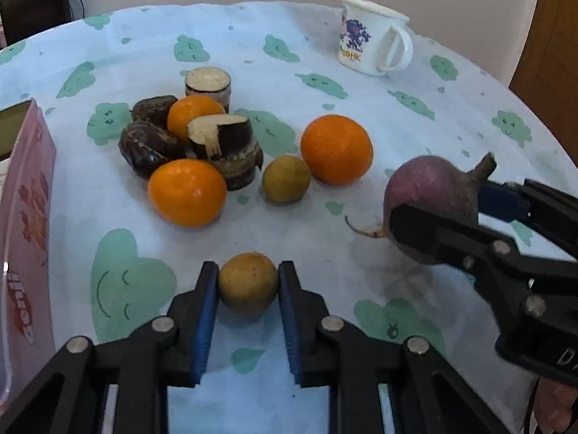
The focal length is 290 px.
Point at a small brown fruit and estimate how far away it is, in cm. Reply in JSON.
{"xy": [248, 283], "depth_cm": 10.3}
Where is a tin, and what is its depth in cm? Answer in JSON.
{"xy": [19, 252], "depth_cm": 9.7}
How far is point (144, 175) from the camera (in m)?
0.151
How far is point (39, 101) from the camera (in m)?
0.246
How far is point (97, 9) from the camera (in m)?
1.195
